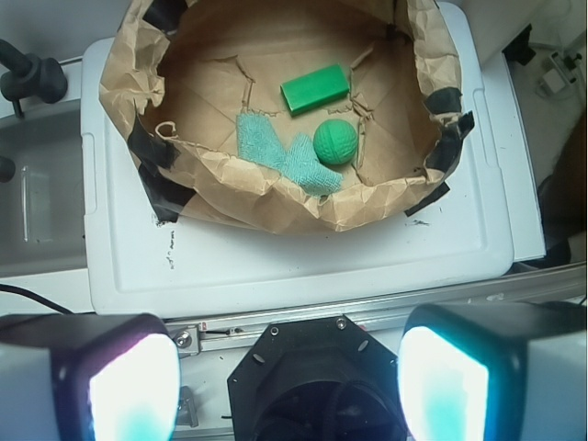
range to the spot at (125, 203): 11 inches
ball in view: yes
